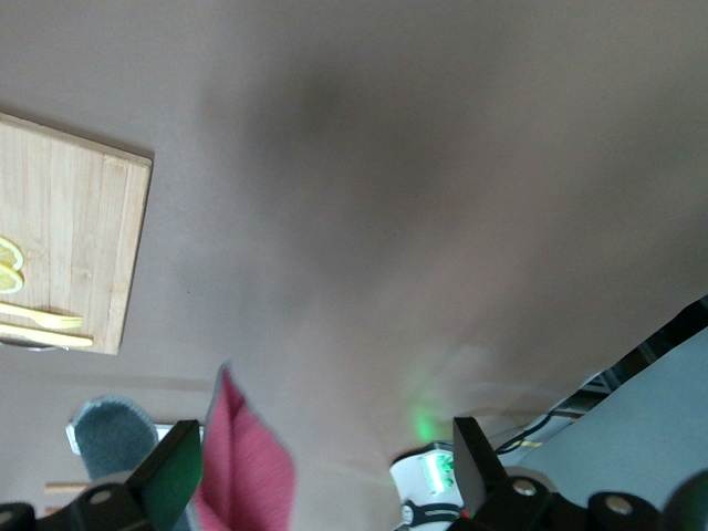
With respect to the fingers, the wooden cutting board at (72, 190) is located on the left.
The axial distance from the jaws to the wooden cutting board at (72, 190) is 29cm.
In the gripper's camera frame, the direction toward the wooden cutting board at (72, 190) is up.
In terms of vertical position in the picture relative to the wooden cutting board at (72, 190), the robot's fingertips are further down.
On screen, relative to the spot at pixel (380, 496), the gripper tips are higher.
